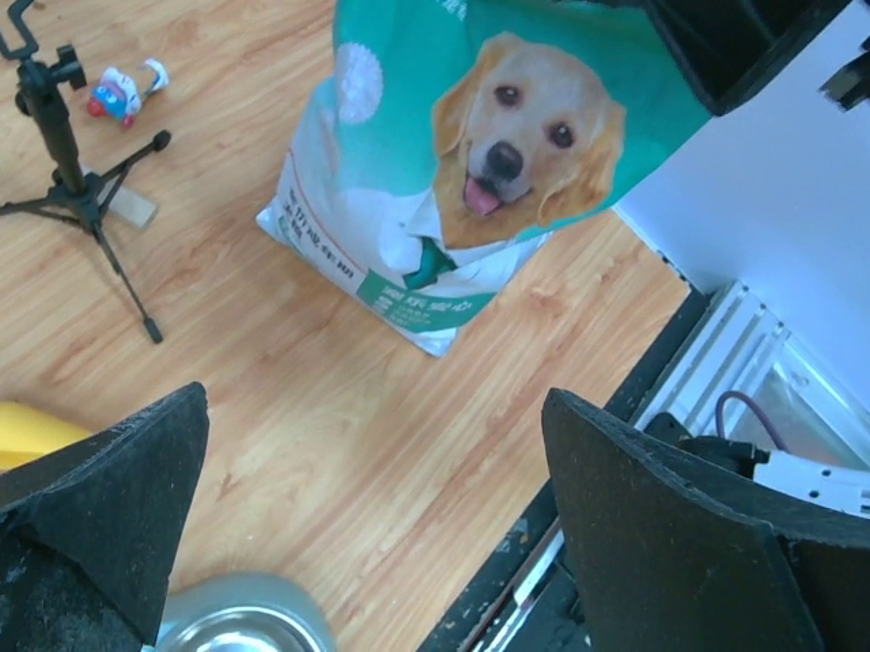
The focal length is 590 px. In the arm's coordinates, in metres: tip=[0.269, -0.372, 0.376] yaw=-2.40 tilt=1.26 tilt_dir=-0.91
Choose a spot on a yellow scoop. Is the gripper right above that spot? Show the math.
Yellow scoop: pixel (7, 433)
Where the gripper would land: (262, 503)
Error right in the picture: about -0.177 m
Error up in the picture: about 0.035 m
Picture right, in the arm's axes = (cos(yaw), sin(yaw)) = (cos(-2.40), sin(-2.40)) = (-0.737, -0.675)
Picture up, in the arm's axes = (-sin(yaw), cos(yaw)) = (0.675, -0.737)
Move = error right * picture right + error up * picture up = -0.177 * (-0.737, -0.675) + 0.035 * (0.675, -0.737) = (0.154, 0.094) m
Goal = tip + move = (0.269, -0.372) + (0.154, 0.094) = (0.423, -0.278) m
Distance to move = sqrt(0.154^2 + 0.094^2) = 0.180 m
Lined up (within 0.02 m)? 0.180 >= 0.02, so no
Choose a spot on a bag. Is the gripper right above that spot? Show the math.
Bag: pixel (499, 109)
Where the gripper would land: (262, 503)
Error right in the picture: about 0.089 m
Error up in the picture: about 0.188 m
Picture right, in the arm's axes = (cos(yaw), sin(yaw)) = (cos(-2.40), sin(-2.40)) = (-0.737, -0.675)
Picture up, in the arm's axes = (-sin(yaw), cos(yaw)) = (0.675, -0.737)
Move = error right * picture right + error up * picture up = 0.089 * (-0.737, -0.675) + 0.188 * (0.675, -0.737) = (0.061, -0.199) m
Goal = tip + move = (0.269, -0.372) + (0.061, -0.199) = (0.330, -0.571) m
Distance to move = sqrt(0.061^2 + (-0.199)^2) = 0.208 m
Lined up (within 0.02 m)? 0.208 >= 0.02, so no
